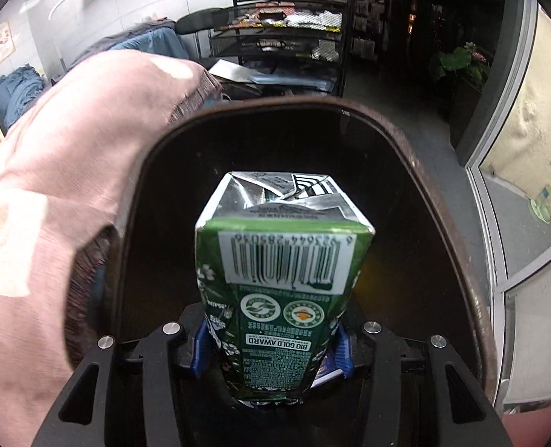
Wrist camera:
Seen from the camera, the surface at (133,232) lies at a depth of 5.0 inches.
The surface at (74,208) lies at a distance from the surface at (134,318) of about 2.9 inches.
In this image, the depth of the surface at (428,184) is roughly 5.2 inches.
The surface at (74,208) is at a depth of 3.7 inches.
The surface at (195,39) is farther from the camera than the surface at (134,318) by 31.0 inches.
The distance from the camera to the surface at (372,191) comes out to 7.6 inches.
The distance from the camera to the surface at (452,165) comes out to 42.6 inches.
